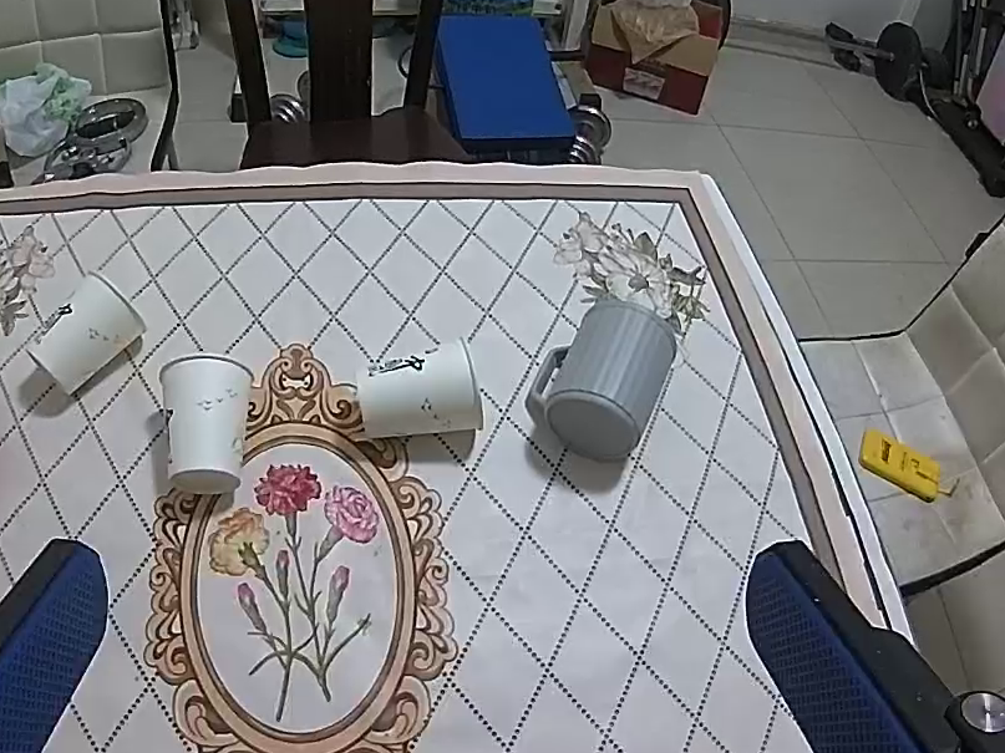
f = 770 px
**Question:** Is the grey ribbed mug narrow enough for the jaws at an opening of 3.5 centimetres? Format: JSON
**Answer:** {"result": false}

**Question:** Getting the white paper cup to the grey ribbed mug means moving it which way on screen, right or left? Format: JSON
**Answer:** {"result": "right"}

